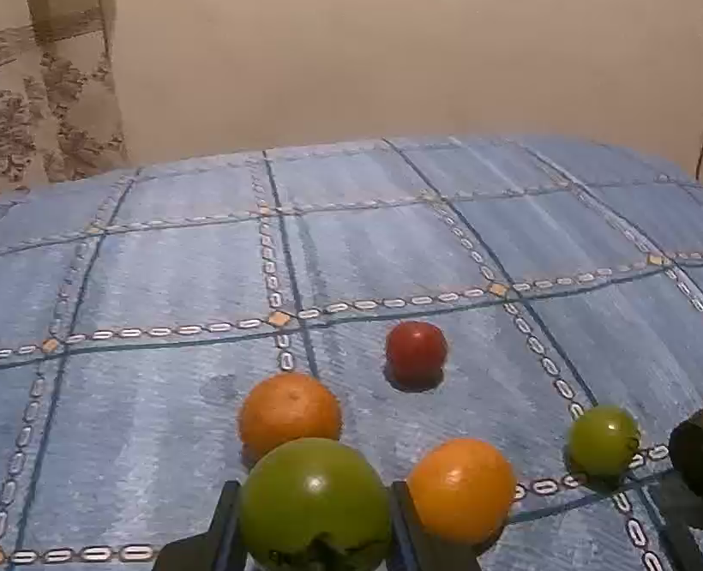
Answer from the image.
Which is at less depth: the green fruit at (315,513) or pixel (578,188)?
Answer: The green fruit at (315,513), it seems.
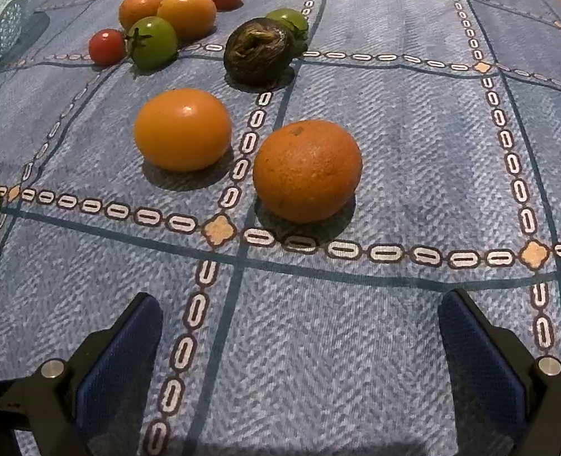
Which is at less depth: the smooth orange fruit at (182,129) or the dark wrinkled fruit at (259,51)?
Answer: The smooth orange fruit, it seems.
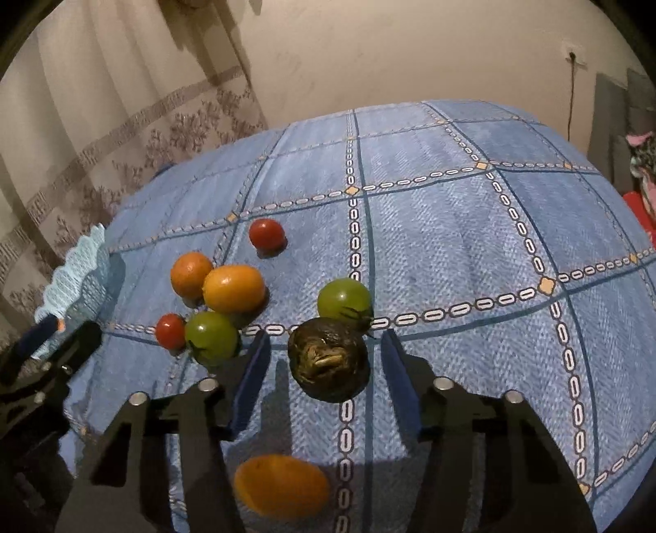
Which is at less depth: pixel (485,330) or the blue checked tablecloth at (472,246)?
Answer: Pixel (485,330), it seems.
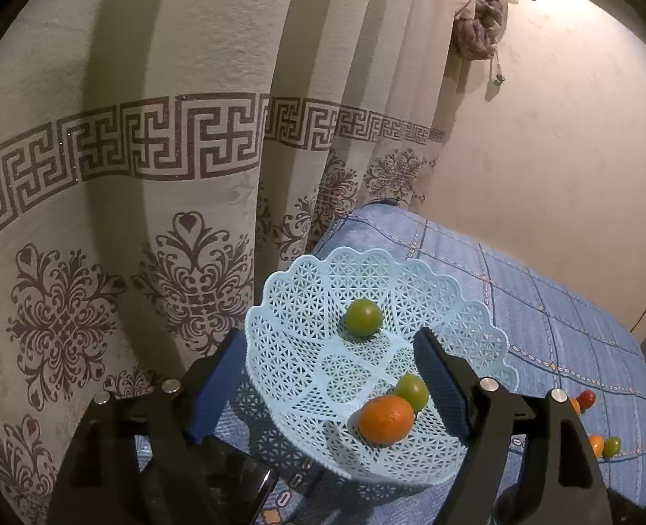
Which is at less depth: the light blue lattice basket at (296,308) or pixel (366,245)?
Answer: The light blue lattice basket at (296,308), it seems.
